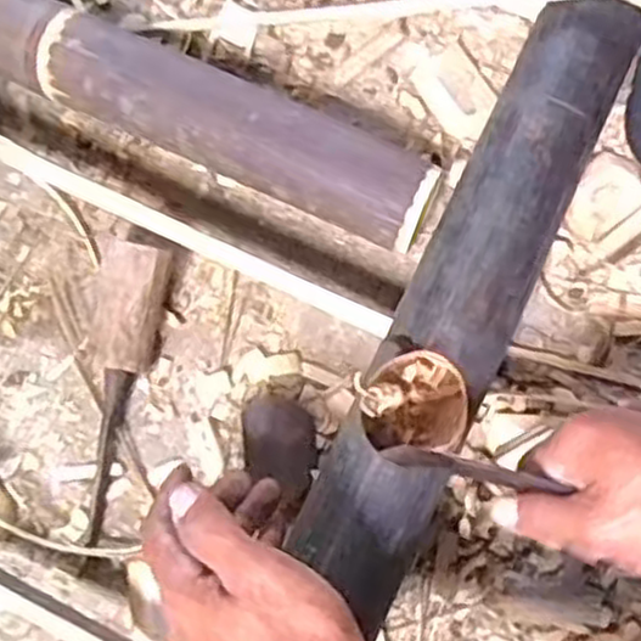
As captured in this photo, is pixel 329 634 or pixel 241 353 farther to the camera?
pixel 241 353

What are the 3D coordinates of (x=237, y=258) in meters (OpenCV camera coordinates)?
(-0.049, -0.037, 0.543)

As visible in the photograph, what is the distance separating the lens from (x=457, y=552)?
1.735ft

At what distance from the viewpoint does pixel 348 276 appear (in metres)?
0.583

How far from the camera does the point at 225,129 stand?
0.544 metres

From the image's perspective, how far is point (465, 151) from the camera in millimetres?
585

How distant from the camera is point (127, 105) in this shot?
55.3cm

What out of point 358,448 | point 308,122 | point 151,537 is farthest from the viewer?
point 308,122

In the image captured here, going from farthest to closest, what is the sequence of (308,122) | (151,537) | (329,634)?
(308,122), (151,537), (329,634)

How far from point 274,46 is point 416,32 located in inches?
3.84

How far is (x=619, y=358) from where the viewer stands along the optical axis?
55.8 cm

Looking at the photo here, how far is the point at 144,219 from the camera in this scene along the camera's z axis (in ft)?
1.827

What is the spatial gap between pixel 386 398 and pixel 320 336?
0.082m

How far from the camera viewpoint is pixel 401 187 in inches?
20.84

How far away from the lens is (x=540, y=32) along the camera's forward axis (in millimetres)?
536

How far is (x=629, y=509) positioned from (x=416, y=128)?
30.2 cm

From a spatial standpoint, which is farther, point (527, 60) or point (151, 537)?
point (527, 60)

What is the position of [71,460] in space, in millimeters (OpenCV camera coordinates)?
(-153, 86, 569)

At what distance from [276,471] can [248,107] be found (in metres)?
0.220

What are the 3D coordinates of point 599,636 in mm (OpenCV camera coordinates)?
(165, 187, 521)

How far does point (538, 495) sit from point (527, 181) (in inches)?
7.18

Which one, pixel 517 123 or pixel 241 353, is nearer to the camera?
pixel 517 123

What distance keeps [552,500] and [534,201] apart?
0.175 meters
